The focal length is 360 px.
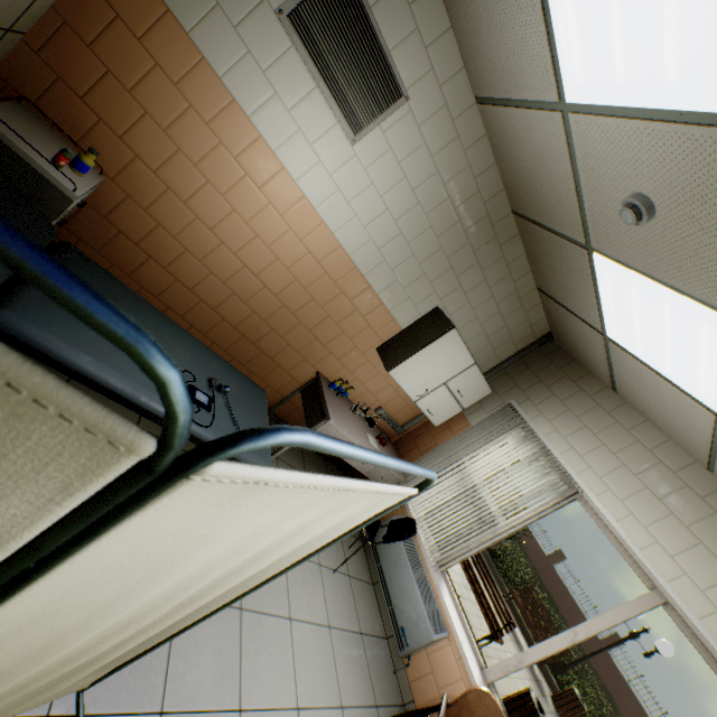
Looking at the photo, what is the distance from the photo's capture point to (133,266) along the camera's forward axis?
9.27 ft

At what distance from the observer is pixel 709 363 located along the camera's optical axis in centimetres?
217

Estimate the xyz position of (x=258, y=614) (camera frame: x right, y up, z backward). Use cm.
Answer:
(-69, -175, -246)

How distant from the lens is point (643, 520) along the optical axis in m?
3.08

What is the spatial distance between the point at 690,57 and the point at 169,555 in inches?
84.3

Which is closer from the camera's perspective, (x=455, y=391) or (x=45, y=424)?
(x=45, y=424)

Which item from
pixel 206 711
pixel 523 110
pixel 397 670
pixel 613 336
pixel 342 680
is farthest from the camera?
pixel 397 670

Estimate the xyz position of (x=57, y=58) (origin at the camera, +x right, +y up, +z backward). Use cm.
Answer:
(-173, 173, -207)

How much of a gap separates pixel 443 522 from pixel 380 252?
2.93 m

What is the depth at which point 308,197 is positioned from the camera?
9.32 feet

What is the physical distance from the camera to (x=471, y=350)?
4293 mm

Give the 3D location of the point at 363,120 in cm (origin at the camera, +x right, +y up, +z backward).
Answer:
(4, 173, -261)

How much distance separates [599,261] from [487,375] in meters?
2.23

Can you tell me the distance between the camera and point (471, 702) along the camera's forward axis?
2627mm

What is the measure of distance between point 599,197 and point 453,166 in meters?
1.24

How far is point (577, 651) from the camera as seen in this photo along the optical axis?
17438 mm

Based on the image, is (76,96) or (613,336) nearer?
(76,96)

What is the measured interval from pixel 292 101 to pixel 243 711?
3759mm

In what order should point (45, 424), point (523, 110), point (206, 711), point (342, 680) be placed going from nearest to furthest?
point (45, 424) → point (206, 711) → point (523, 110) → point (342, 680)

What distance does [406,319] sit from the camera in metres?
3.79

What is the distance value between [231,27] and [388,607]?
4881mm

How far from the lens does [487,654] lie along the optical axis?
7.41 m
